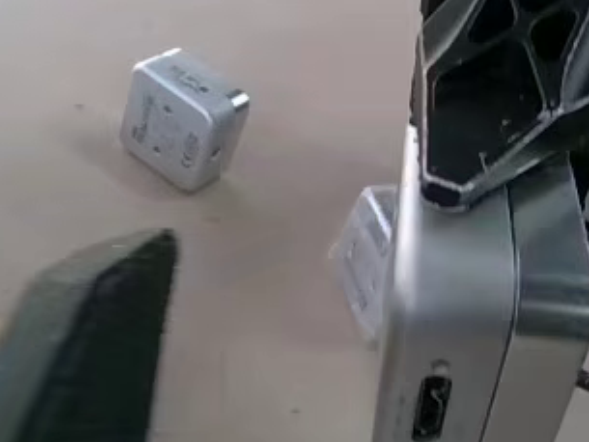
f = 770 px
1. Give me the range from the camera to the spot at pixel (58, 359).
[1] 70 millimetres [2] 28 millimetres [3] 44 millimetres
1
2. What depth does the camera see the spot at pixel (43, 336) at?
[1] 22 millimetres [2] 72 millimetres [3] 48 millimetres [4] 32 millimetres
2
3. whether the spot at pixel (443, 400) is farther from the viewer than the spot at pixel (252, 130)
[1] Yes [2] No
2
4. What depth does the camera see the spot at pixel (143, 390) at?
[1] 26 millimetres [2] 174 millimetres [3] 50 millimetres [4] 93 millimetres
4
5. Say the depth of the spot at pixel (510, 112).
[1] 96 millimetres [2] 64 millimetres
1
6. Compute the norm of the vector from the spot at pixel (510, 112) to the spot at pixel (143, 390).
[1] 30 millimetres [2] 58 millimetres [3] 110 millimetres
2
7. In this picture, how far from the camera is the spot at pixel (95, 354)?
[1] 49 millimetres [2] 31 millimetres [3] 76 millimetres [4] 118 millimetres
3
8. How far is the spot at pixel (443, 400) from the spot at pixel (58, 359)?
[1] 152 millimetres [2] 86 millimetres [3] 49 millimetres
3
